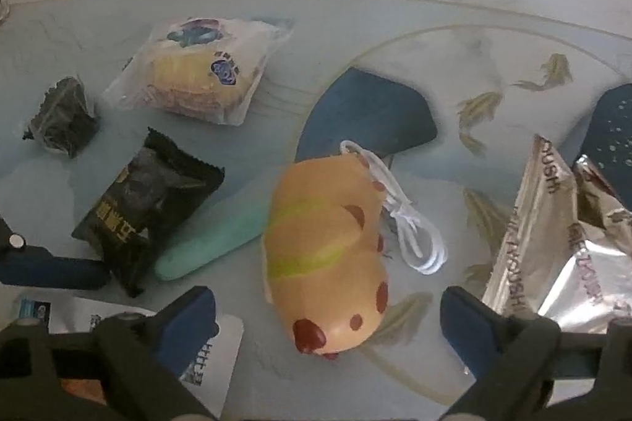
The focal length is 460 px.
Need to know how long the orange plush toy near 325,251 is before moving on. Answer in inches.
3.1
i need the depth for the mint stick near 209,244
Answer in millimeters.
214
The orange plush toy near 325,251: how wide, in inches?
1.8
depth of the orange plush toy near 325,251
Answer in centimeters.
16.4
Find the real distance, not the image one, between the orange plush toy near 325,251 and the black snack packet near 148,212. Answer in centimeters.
8.7
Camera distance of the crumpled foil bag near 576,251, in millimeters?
154
